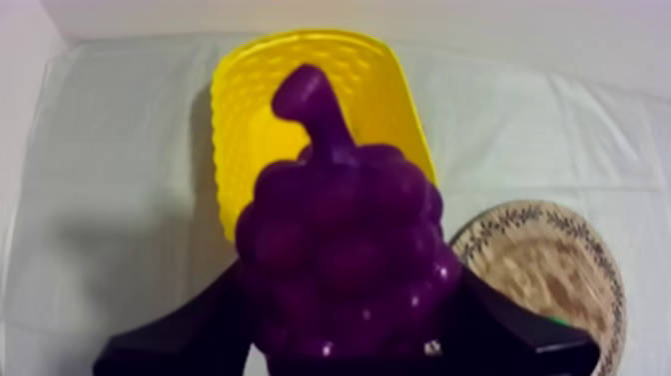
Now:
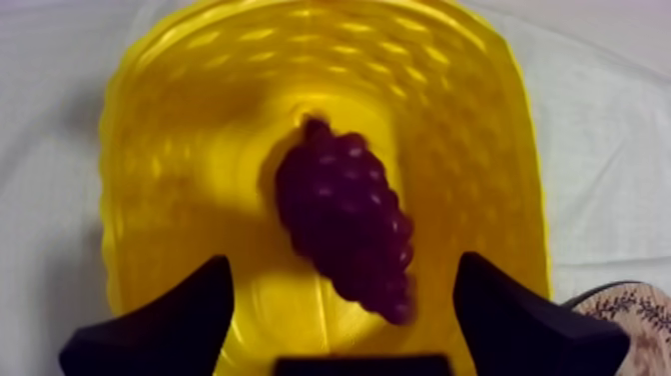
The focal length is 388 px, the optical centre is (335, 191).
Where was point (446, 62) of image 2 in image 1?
[368, 67]
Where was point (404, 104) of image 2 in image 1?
[352, 98]
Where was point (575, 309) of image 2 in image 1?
[487, 216]
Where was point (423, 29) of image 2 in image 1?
[352, 50]
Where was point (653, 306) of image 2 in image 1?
[560, 220]
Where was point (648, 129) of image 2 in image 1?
[534, 105]
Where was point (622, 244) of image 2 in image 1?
[521, 178]
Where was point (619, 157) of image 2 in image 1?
[509, 123]
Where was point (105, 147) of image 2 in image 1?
[214, 96]
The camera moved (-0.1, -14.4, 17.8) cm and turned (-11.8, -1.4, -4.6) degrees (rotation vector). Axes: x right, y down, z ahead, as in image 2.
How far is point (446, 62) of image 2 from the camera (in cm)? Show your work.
Same point in image 1: (368, 67)
Lens distortion: too large to triangulate
Estimated depth ~ 19.8 cm
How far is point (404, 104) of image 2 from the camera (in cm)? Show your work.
Same point in image 1: (352, 98)
Lens distortion: small
Corrected for the turn = (352, 98) rotated by (11.8, 1.4, 4.6) degrees = (375, 10)
Shift in y = 10 - 104 = -94 px
Pixels from centre = 10 - 191 = -181 px
Depth = (focal length * move down - pixels from centre * move ahead) / shift = (388 * (-14.4) - (-181) * 17.8) / (-94) = (-5587.2 - (-3221.8)) / (-94) = -2365.4 / (-94) = 25.2 cm
